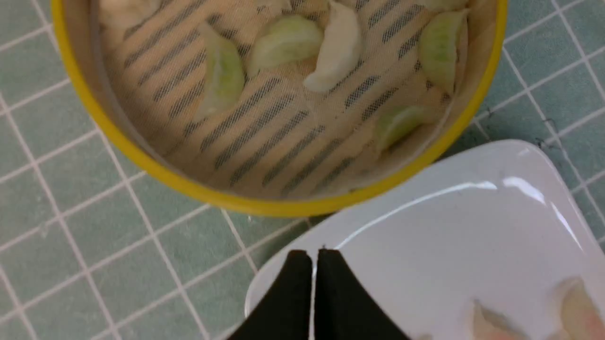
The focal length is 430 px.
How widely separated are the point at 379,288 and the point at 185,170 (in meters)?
0.15

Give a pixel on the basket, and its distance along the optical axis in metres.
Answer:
(236, 201), 0.223 metres

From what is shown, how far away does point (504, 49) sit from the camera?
295 millimetres

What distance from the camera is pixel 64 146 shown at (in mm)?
288

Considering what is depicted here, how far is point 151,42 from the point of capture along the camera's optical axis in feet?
0.87

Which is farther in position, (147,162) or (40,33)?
(40,33)

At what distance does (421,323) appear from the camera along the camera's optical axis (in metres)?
0.28

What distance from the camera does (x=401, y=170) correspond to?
23.3 centimetres

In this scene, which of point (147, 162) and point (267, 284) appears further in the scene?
point (267, 284)

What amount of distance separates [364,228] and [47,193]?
21.0 centimetres

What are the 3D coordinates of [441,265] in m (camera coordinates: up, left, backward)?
(-0.060, -0.092, -0.287)

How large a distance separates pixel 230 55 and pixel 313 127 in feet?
0.23

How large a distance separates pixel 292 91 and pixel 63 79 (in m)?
0.16

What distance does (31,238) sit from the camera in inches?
11.01

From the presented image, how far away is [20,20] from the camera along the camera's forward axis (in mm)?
294

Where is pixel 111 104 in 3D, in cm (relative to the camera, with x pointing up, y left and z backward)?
(4.1, 11.1, -24.7)

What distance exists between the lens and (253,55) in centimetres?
27.0

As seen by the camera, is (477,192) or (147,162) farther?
(477,192)
